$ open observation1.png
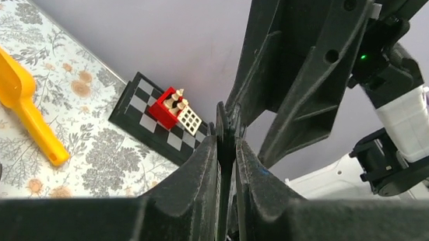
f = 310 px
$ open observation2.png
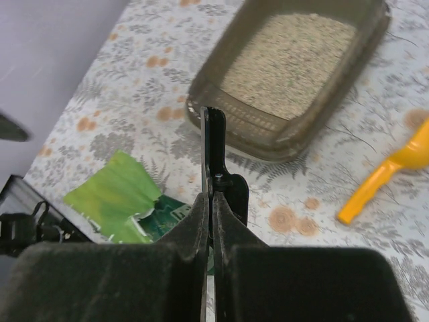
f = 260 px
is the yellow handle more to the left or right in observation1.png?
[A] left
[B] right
[A] left
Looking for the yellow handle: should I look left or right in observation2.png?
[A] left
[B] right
[B] right
